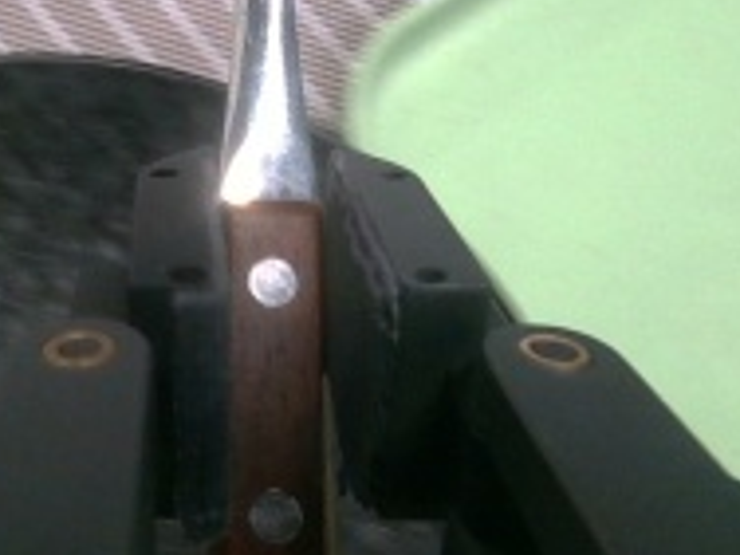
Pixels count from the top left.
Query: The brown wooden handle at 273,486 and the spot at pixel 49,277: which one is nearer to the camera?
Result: That's the brown wooden handle at 273,486.
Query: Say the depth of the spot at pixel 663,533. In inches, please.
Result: 2.5 in.
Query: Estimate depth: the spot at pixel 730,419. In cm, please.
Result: The depth is 21.0 cm.
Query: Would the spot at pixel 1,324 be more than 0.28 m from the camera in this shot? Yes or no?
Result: no
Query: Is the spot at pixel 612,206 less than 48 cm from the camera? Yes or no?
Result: yes
